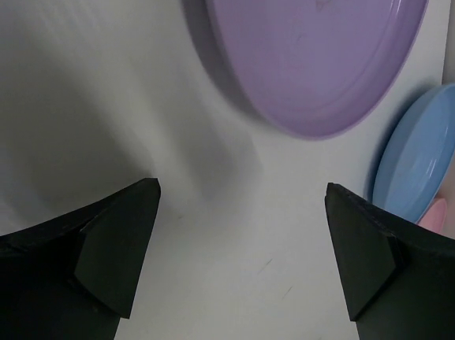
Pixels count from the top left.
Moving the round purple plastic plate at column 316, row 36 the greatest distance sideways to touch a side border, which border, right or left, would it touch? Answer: Left.
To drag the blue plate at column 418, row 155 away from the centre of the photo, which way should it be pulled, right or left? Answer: Right.
